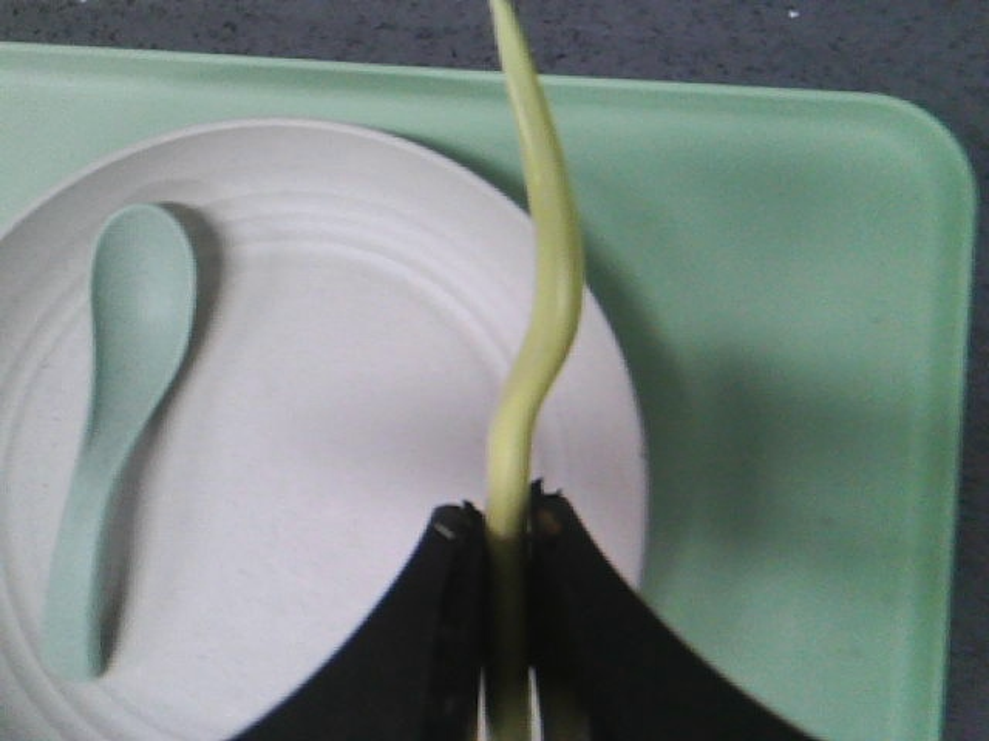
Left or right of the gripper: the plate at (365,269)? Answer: Left.
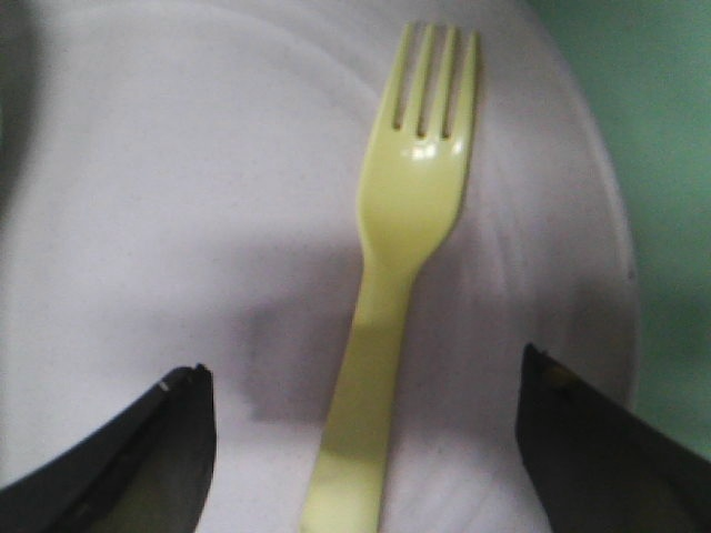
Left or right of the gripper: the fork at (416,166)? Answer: Right.
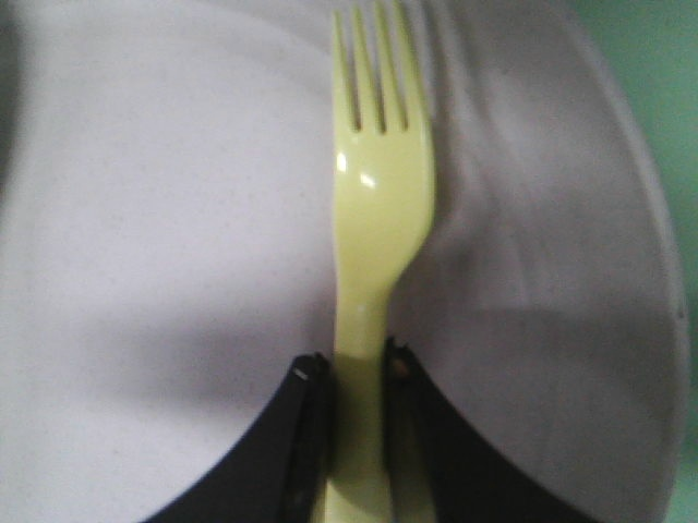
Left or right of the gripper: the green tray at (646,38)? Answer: Right.
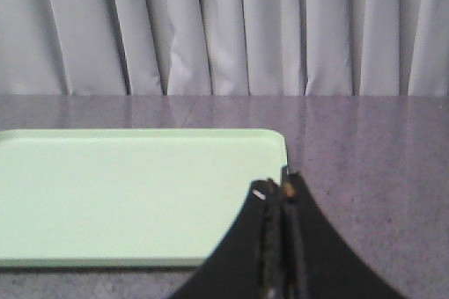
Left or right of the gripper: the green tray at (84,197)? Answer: Left.
